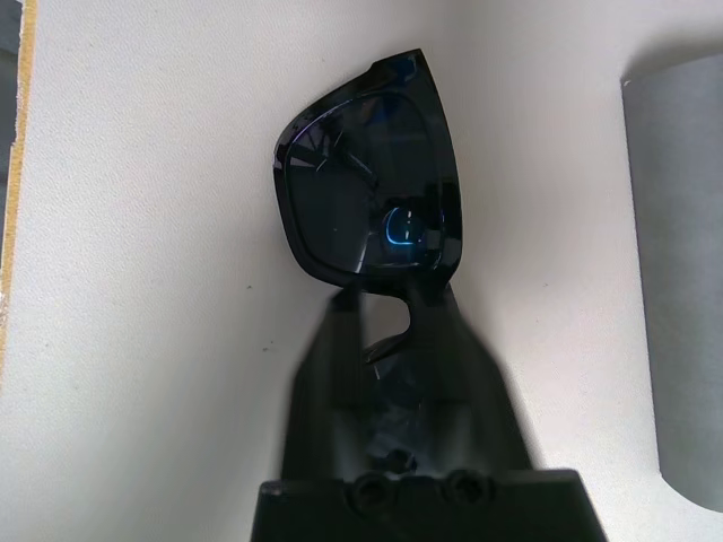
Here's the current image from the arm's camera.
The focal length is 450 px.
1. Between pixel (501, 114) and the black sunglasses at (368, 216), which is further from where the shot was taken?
Pixel (501, 114).
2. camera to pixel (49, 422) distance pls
0.134 m.
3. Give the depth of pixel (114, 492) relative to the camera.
0.139 m.
